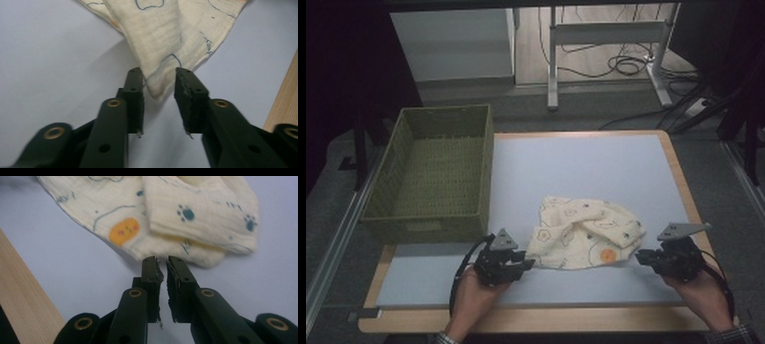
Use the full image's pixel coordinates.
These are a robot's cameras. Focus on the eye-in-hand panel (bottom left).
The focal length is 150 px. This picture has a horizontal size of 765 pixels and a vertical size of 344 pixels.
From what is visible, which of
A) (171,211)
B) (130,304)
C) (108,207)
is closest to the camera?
(130,304)

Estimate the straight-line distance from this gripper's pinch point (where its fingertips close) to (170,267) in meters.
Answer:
0.019

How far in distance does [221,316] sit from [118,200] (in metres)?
0.181

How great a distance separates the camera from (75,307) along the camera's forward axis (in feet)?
0.482

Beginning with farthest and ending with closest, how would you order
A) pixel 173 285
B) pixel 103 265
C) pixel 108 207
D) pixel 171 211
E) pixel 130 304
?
pixel 108 207
pixel 103 265
pixel 171 211
pixel 173 285
pixel 130 304

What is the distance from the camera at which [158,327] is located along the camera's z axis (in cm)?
13.2

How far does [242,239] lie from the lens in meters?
0.151

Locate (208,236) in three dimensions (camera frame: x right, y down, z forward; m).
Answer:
(0.055, -0.022, 0.140)

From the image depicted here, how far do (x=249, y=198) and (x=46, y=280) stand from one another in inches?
9.41

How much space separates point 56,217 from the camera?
196 millimetres

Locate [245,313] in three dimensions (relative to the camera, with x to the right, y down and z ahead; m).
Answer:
(0.083, 0.046, 0.130)

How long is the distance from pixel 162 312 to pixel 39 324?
0.118m

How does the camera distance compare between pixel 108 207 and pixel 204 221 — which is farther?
pixel 108 207

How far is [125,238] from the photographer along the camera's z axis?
0.542 feet

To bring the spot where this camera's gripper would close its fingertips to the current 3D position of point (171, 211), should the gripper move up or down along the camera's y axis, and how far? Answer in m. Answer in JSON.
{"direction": "up", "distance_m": 0.050}

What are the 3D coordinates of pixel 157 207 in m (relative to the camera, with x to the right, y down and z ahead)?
(0.007, -0.044, 0.130)

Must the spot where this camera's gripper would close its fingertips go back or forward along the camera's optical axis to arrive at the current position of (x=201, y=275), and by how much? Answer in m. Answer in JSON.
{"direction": "forward", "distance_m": 0.034}

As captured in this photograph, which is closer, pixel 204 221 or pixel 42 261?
pixel 204 221

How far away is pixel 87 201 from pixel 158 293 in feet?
0.574

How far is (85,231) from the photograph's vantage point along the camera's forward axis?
0.181 metres

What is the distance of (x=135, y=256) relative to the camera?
15.2 centimetres

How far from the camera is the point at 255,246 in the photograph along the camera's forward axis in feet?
0.494

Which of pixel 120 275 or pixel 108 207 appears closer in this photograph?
pixel 120 275

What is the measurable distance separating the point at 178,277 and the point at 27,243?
194 mm

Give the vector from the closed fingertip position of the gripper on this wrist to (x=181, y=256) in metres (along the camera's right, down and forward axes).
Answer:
(0.020, -0.009, 0.022)

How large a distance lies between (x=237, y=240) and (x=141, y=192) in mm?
126

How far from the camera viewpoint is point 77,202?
0.201 meters
